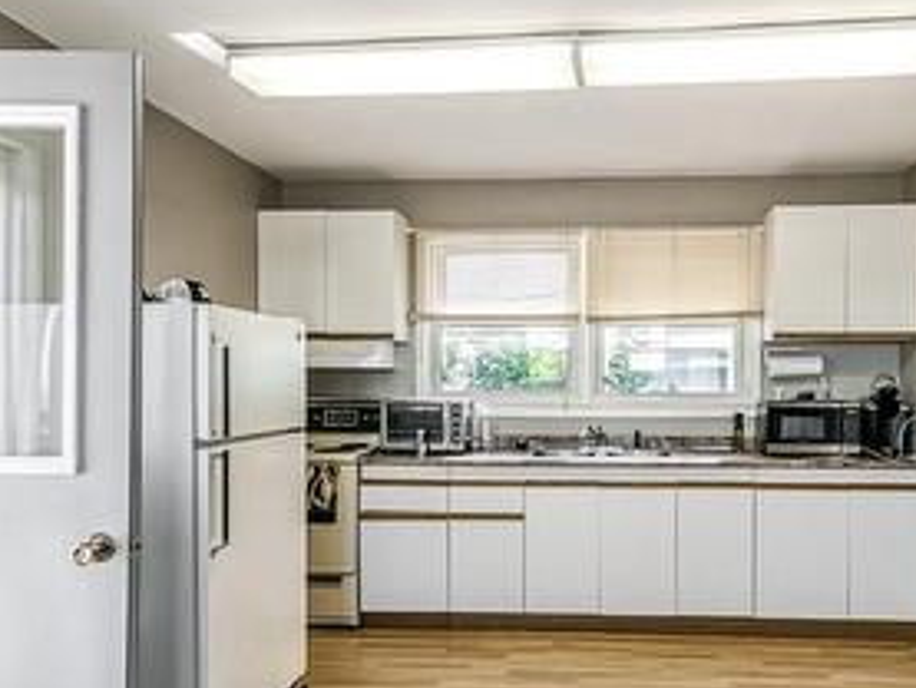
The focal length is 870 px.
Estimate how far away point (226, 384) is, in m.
2.711
